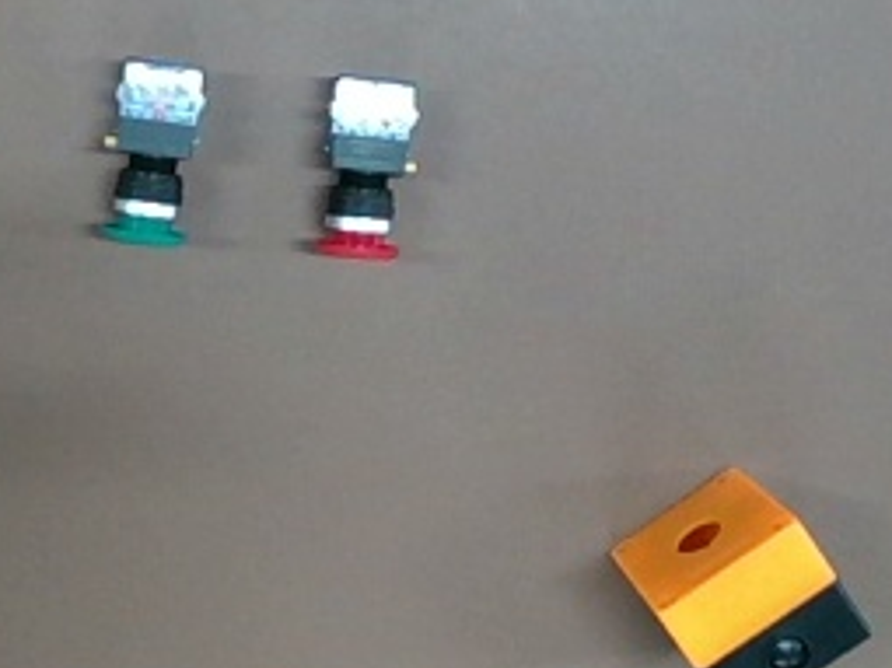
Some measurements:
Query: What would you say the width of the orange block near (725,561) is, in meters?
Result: 0.073
